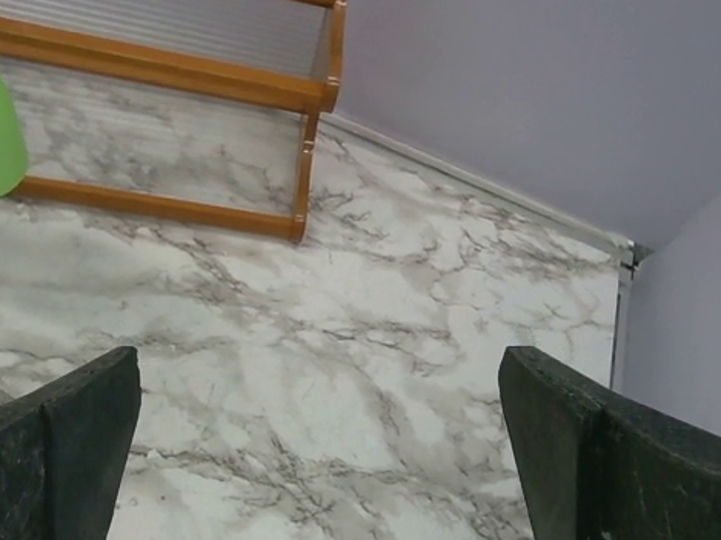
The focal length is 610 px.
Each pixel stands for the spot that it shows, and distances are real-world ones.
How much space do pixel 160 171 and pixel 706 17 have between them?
51.1 centimetres

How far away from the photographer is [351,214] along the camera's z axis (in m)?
0.637

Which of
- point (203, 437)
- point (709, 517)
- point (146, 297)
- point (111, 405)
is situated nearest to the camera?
point (709, 517)

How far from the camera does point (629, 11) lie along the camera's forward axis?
527mm

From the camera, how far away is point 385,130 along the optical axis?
2.336ft

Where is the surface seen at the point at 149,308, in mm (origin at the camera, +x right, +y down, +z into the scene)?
(-185, 34, 526)

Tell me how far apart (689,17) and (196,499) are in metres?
0.564

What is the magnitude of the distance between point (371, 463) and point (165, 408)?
0.578 ft

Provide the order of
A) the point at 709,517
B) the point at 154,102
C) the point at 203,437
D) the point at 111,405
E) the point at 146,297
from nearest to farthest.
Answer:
the point at 709,517
the point at 111,405
the point at 203,437
the point at 146,297
the point at 154,102

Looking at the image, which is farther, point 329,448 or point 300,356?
point 300,356

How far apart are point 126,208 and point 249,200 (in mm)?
119

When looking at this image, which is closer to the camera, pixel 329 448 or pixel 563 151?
pixel 329 448

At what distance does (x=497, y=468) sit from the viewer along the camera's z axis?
0.533 m

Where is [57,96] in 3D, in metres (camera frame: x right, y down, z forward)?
(-0.313, -0.179, 0.617)

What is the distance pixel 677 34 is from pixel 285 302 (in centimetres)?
41.9

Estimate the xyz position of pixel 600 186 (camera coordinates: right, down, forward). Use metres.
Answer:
(0.269, -0.093, 0.685)

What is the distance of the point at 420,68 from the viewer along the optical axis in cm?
63.4

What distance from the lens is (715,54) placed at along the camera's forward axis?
534 millimetres

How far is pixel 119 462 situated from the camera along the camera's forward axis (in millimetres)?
131

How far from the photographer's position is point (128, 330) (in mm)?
512

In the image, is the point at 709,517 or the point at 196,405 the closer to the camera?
the point at 709,517

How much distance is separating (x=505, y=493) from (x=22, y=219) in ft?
1.618

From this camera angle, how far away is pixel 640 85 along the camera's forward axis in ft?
1.891
